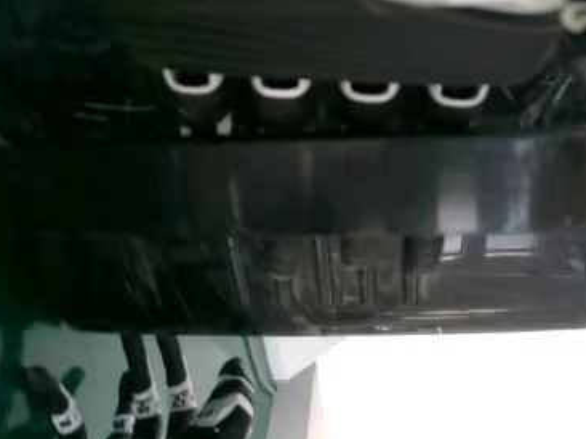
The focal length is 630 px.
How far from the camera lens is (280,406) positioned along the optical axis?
702mm

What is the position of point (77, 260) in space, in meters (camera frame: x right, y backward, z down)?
(-0.088, -0.250, 0.017)

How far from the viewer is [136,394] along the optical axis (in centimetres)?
29.0

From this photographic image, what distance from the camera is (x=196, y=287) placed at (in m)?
0.254

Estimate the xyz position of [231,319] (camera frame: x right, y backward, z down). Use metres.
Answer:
(-0.026, -0.265, 0.042)

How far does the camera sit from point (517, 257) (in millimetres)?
224

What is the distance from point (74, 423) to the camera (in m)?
0.270

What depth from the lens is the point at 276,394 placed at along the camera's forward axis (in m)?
0.705

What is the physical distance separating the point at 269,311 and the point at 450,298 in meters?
0.074

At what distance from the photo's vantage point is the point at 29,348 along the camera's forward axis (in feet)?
0.873

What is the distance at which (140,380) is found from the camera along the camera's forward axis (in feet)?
0.956

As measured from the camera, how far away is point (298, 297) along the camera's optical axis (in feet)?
0.824

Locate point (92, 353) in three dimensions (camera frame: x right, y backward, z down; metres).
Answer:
(-0.107, -0.321, 0.071)
